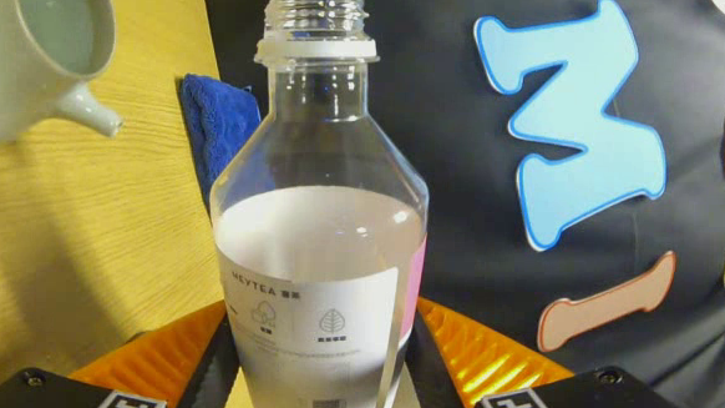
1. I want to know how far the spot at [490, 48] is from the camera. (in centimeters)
I'd say 46.4 centimetres.
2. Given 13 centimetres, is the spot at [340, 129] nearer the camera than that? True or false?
True
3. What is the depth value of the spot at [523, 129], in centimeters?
That's 48.3 centimetres.
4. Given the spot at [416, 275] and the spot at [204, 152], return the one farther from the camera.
It would be the spot at [204, 152].
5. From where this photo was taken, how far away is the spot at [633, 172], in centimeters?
It's about 50.1 centimetres away.
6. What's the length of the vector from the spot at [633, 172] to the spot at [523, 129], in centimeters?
That's roughly 21.4 centimetres.
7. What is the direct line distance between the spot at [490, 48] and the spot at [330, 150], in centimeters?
My estimate is 46.2 centimetres.
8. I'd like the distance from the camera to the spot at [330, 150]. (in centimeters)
About 9.3 centimetres from the camera.
